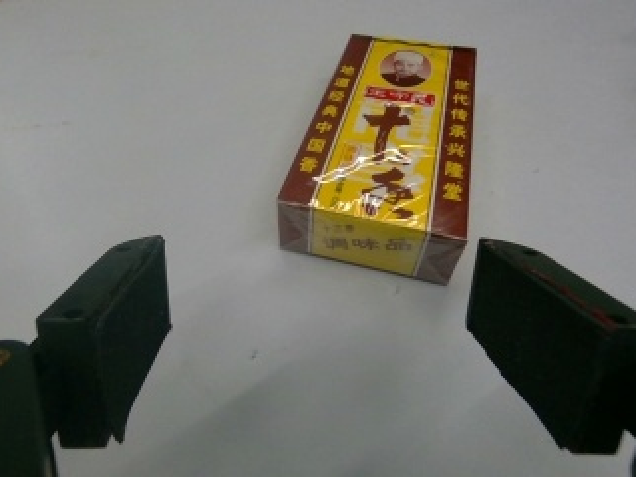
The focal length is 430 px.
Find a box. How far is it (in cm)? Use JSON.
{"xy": [374, 193], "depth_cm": 13.7}
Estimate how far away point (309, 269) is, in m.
0.149
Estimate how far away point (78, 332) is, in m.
0.064
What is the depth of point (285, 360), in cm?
12.8
